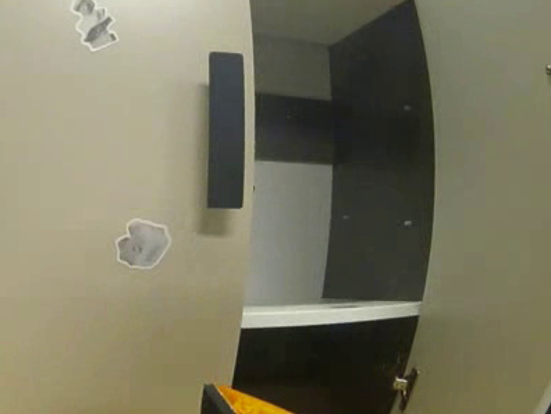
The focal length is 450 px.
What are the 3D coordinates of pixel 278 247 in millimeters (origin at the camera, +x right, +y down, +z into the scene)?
(7, 71, 698)

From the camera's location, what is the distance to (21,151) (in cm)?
29.5

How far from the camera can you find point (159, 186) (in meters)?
0.338

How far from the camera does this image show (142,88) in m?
0.333

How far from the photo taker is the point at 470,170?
419 millimetres

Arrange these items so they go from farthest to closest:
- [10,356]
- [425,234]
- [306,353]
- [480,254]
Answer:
1. [306,353]
2. [425,234]
3. [480,254]
4. [10,356]

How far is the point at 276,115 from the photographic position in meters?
0.673

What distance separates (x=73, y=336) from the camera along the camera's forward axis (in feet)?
1.026

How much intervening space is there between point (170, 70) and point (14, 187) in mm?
167

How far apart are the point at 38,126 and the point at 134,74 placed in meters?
0.091

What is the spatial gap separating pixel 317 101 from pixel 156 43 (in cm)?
39.7

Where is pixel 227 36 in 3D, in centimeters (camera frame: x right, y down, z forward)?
(-3.2, -16.6, 36.3)

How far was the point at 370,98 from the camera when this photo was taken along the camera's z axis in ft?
1.975

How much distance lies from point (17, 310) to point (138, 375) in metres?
0.119

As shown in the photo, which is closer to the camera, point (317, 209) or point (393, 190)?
point (393, 190)

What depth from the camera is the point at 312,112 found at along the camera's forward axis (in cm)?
69.5

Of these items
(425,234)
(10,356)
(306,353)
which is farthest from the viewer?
(306,353)

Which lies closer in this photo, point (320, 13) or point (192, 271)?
point (192, 271)

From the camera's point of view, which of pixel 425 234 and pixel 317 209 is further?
pixel 317 209

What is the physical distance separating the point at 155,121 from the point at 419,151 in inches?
12.54

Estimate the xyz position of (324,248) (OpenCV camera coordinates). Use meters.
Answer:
(0.084, 0.076, 0.729)

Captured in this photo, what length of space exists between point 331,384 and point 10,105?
60.0 centimetres

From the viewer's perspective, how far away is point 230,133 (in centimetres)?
33.0
